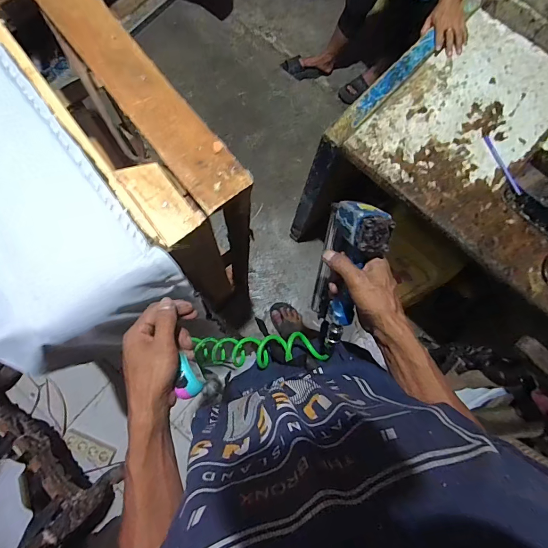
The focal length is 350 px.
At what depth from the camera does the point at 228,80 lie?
5.077ft

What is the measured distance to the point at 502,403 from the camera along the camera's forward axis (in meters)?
1.059

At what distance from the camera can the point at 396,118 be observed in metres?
0.831

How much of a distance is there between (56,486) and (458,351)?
4.085ft

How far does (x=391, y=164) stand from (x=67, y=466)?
4.781 feet

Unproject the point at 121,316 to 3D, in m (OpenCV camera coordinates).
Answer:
(-0.217, 0.061, 0.488)

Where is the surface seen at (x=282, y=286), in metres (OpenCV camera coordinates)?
(0.033, 0.050, 1.453)

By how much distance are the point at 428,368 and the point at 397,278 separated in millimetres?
773

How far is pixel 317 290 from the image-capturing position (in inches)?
22.67

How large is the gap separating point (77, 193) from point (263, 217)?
3.485ft

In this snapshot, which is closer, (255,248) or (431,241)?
(431,241)

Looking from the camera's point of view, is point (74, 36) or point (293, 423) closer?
point (293, 423)

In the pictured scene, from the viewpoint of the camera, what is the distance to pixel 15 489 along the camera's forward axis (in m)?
0.989

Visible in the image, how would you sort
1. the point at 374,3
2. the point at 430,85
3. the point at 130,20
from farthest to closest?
1. the point at 130,20
2. the point at 374,3
3. the point at 430,85

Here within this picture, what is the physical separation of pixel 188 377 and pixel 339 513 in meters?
0.255

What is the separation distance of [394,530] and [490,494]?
0.062 m

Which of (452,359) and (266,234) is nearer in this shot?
(452,359)

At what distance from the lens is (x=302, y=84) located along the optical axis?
1.565m

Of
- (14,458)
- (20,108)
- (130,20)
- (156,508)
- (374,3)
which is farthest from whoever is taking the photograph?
(130,20)

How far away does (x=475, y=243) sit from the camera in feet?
2.547

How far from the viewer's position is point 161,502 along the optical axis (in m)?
0.370

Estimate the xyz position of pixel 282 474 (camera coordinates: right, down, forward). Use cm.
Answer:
(0.6, 15.2, 26.8)

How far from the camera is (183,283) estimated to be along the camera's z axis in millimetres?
527
